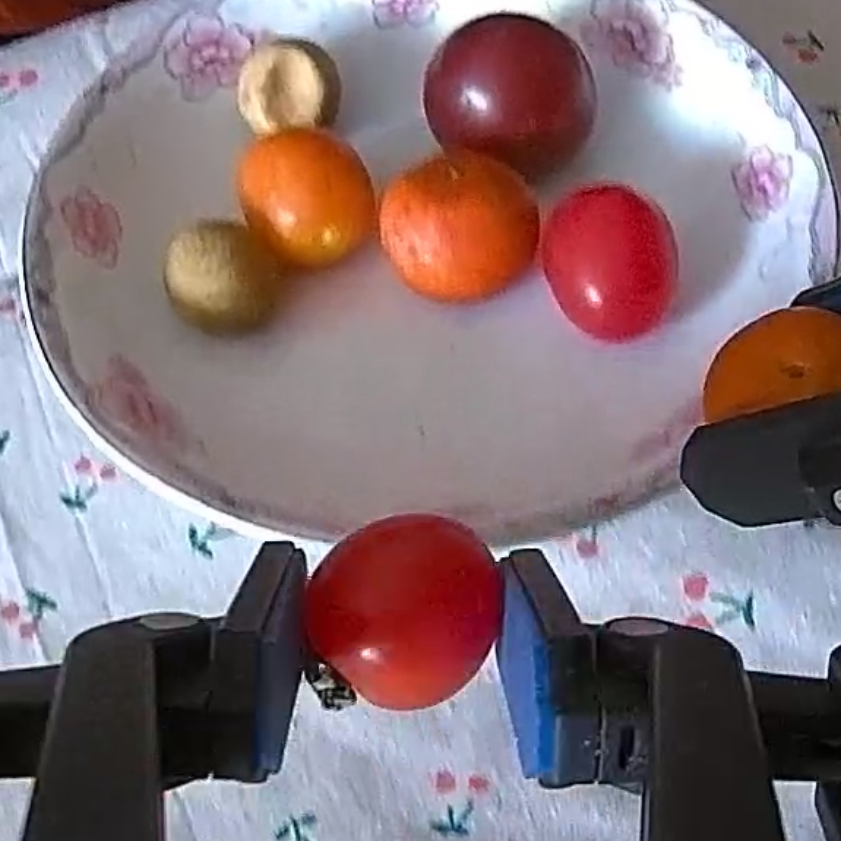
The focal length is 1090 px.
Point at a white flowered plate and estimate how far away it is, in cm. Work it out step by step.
Position in the image: (378, 445)
Endpoints: (25, 230), (834, 249)
Size in pixels = √((834 - 25)² + (249 - 230)²) = 809 px
True size ≈ 17.8 cm
Depth = focal length · true size / size in pixels = 1090 · 17.8 / 809 = 24.0 cm
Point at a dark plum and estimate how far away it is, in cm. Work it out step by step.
Position in the image: (508, 97)
Endpoints: (428, 63), (595, 116)
Size in pixels = √((595 - 428)² + (116 - 63)²) = 175 px
True size ≈ 4.2 cm
Depth = focal length · true size / size in pixels = 1090 · 4.2 / 175 = 26.2 cm
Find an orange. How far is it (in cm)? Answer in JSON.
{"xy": [781, 361], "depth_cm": 16.4}
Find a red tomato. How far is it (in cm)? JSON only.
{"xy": [401, 607], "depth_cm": 14.0}
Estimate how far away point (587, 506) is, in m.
0.188
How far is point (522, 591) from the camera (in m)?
0.130
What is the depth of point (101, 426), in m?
0.202
